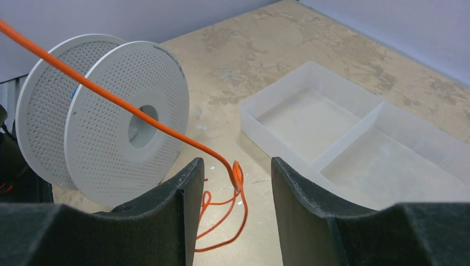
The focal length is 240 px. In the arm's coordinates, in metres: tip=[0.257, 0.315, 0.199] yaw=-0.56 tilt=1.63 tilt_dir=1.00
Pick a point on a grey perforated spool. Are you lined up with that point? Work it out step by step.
Grey perforated spool: pixel (111, 166)
Where the gripper would land if it went straight down: (251, 253)
Gap right in the image ~ -0.142 m
Gap up in the image ~ 0.059 m
Image right, in the arm's axes = (cos(yaw), sin(yaw)) = (cos(-0.56), sin(-0.56)) = (0.847, -0.531)
Image up, in the arm's axes = (-sin(yaw), cos(yaw)) = (0.531, 0.847)
Move = gap right * image right + gap up * image up = -0.142 * (0.847, -0.531) + 0.059 * (0.531, 0.847) = (-0.089, 0.125) m
Target = tip + move = (0.257, 0.315) + (-0.089, 0.125) = (0.168, 0.440) m
Length of the move = sqrt((-0.089)**2 + 0.125**2) = 0.153 m
Lined up (within 0.02 m)? 0.153 >= 0.02, so no
